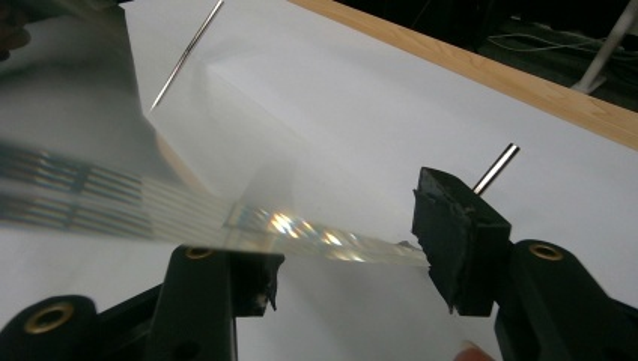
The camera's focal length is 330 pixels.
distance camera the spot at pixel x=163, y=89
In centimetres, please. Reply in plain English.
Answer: I'd estimate 31.7 centimetres.
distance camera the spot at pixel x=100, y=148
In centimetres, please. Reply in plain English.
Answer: I'd estimate 26.0 centimetres.
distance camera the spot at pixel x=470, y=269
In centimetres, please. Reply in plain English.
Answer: I'd estimate 7.2 centimetres.
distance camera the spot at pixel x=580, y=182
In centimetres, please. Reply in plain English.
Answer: I'd estimate 21.7 centimetres.
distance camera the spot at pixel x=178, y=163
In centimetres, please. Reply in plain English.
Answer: I'd estimate 24.4 centimetres.
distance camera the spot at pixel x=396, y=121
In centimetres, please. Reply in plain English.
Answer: I'd estimate 26.9 centimetres.
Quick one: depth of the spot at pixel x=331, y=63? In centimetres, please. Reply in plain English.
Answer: The spot at pixel x=331, y=63 sits about 33.9 centimetres away.
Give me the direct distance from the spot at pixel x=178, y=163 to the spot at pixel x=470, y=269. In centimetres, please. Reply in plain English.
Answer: Around 22.3 centimetres.
